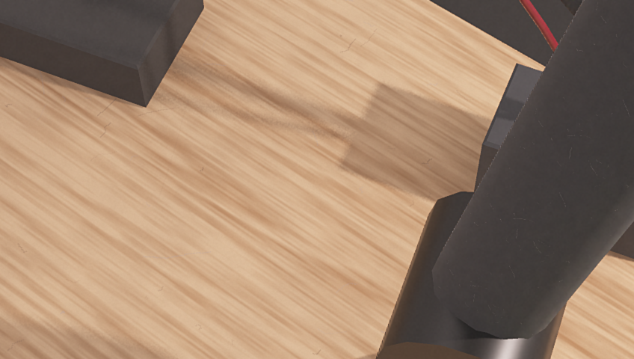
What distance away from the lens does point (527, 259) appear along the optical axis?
1.764ft

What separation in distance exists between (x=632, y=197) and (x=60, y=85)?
544 mm

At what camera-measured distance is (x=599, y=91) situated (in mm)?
439

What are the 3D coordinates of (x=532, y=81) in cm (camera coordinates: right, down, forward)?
(13.5, -6.1, 84.5)

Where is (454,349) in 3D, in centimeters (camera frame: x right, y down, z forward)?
(6.2, 7.6, 60.1)

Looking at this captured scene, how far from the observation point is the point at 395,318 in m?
0.632

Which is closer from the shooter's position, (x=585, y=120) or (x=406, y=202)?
(x=585, y=120)

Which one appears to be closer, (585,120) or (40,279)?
(585,120)

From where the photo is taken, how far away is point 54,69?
3.065ft

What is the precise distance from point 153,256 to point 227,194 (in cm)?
6.6

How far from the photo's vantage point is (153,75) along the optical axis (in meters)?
0.919

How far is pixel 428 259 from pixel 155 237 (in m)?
0.284

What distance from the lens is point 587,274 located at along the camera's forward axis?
1.849 ft

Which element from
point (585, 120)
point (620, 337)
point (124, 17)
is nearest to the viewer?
point (585, 120)

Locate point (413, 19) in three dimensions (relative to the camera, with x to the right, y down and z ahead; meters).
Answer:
(0.069, -0.114, 0.966)

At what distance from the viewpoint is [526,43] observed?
77.05 inches

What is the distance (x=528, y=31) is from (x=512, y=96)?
115.5cm

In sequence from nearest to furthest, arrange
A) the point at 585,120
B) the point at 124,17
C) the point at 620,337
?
the point at 585,120
the point at 620,337
the point at 124,17

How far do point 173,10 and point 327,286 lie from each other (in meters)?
0.218

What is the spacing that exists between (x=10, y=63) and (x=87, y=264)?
0.174 meters

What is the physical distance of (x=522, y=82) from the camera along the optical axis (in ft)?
2.773

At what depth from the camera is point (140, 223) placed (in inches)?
34.70
